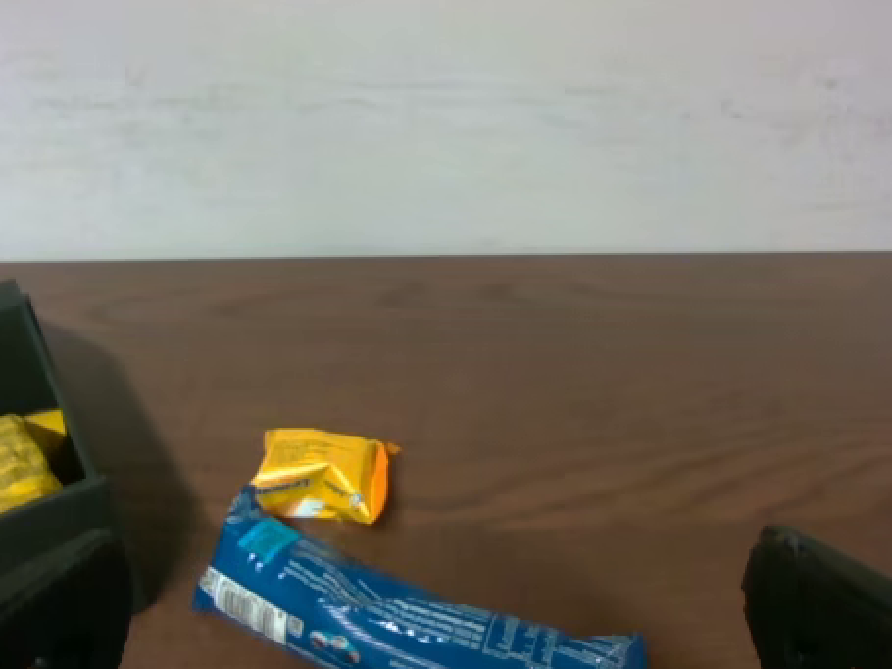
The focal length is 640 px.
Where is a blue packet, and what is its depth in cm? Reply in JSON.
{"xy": [410, 646], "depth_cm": 22.2}
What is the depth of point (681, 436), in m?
0.378
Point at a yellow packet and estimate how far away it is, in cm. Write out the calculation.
Location: (318, 481)
Endpoints: (262, 467), (388, 486)
Apparent size = sqrt((388 - 262)^2 + (486 - 467)^2) = 127 px
Actual size ≈ 6.2 cm
Depth = focal length * actual size / apparent size = 640 * 6.2 / 127 = 31.2 cm
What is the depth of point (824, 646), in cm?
7.7
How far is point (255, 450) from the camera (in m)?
0.367
